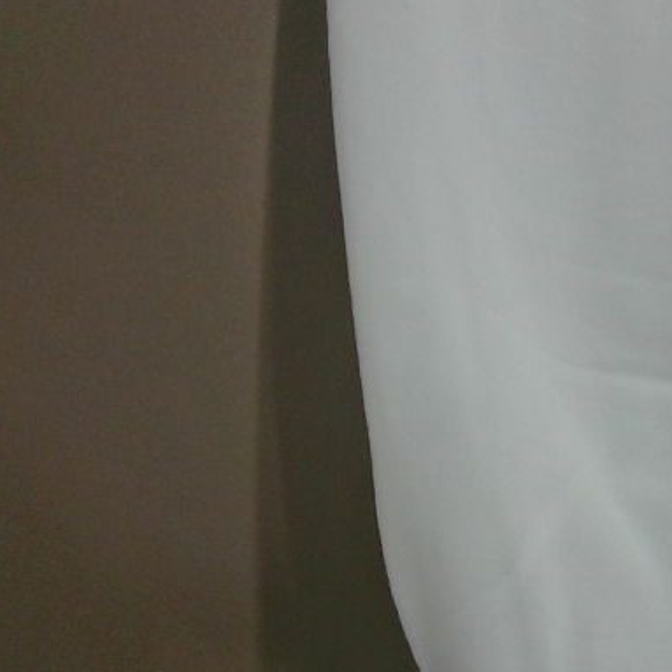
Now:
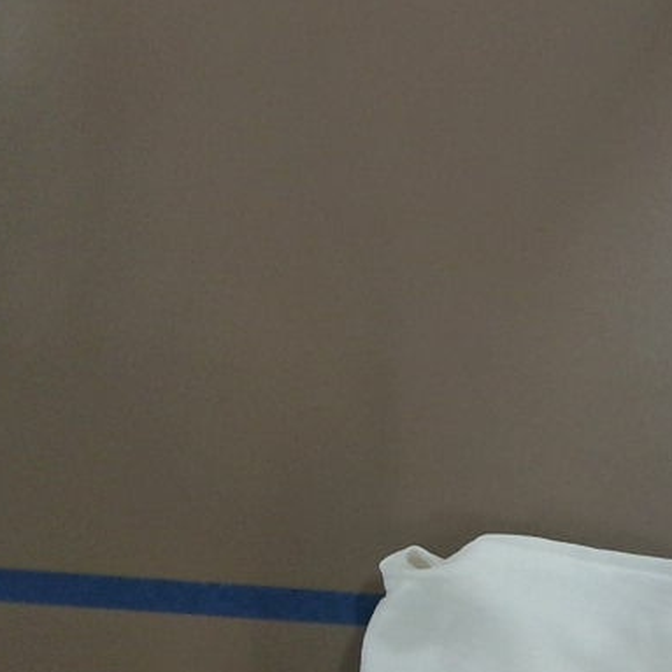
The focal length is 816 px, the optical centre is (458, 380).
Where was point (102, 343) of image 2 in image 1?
out of view
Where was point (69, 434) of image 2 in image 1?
out of view
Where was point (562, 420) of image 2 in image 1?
out of view
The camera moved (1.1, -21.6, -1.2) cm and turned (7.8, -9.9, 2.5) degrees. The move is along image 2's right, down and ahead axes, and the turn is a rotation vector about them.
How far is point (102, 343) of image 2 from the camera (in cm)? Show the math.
In image 1: out of view, so can't triangulate
Estimated depth ≈ 28.5 cm
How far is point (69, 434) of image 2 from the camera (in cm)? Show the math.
In image 1: out of view, so can't triangulate
Estimated depth ≈ 27.4 cm
